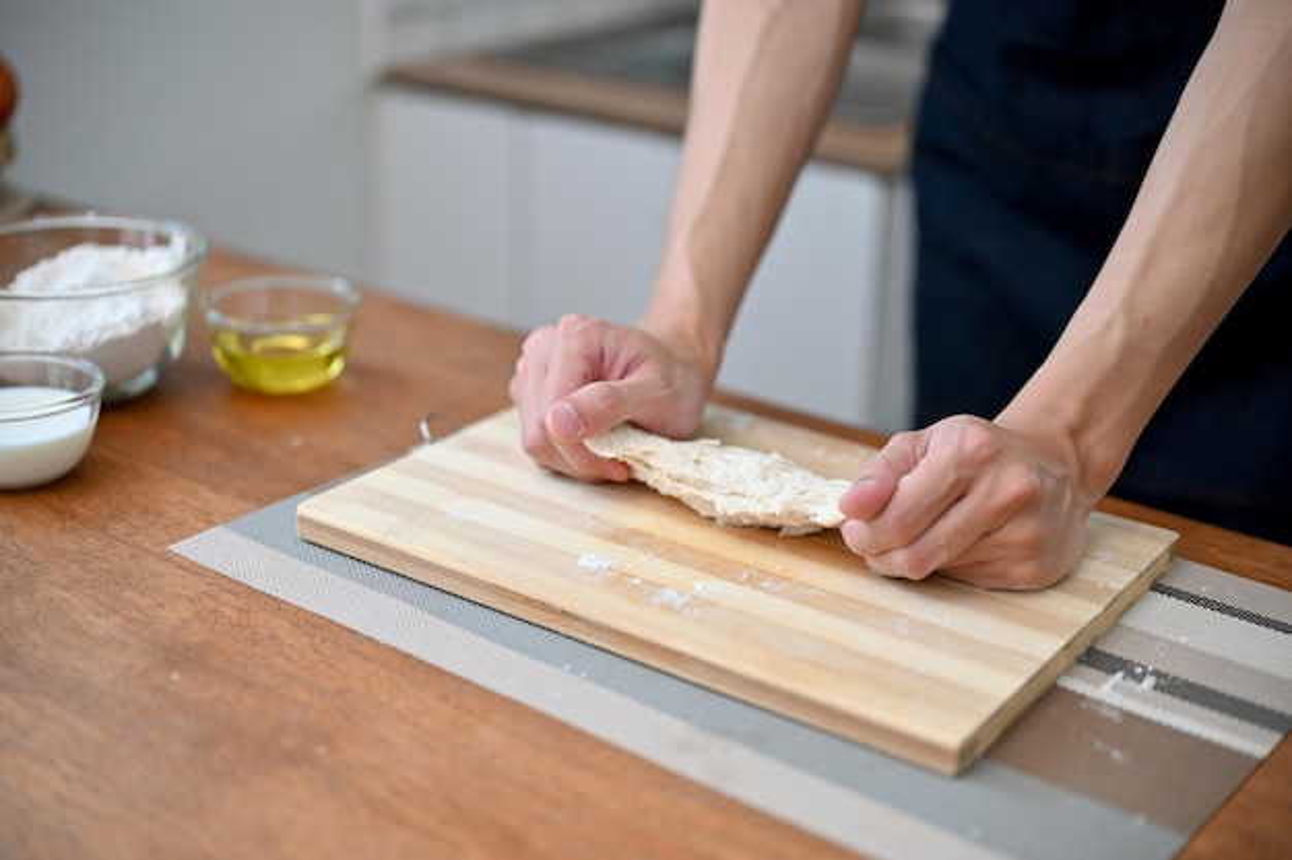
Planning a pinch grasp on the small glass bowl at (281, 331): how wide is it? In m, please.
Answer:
0.08
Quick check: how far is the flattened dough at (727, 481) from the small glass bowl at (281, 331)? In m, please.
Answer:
0.32
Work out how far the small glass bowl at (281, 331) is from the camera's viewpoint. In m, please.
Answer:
1.39
